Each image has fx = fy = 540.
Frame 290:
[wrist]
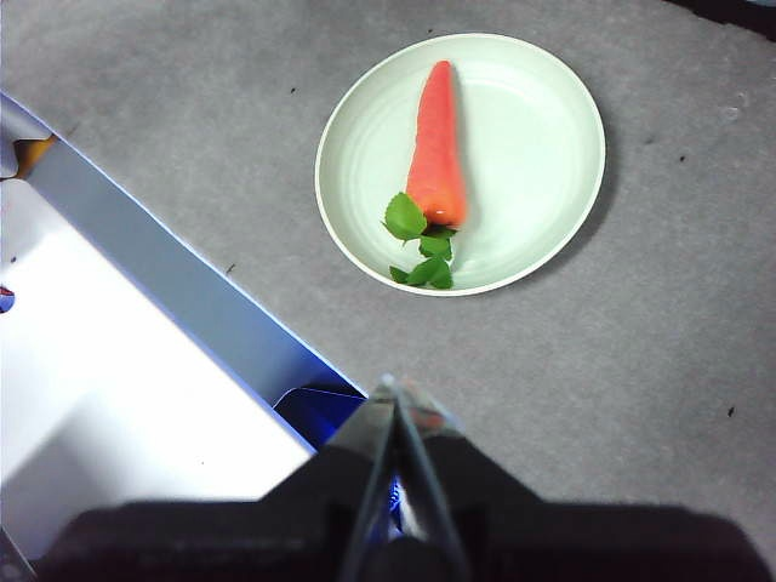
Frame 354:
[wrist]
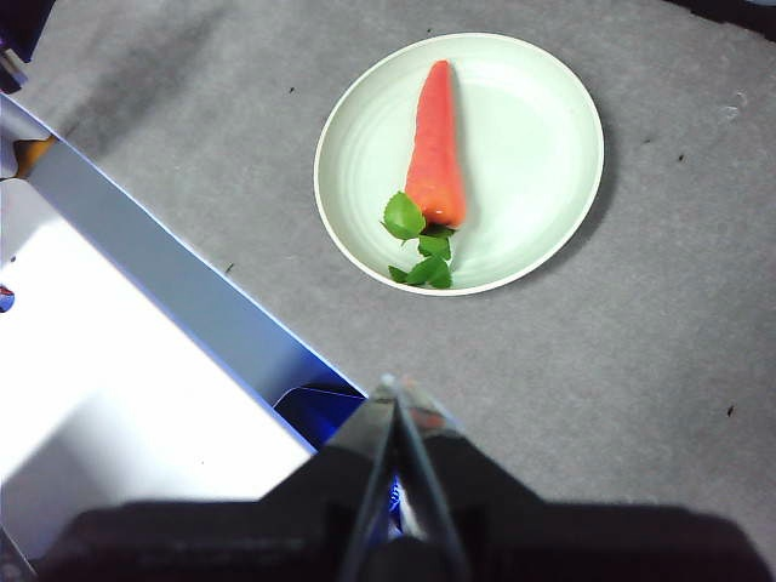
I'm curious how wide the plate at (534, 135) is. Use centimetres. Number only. 19.8
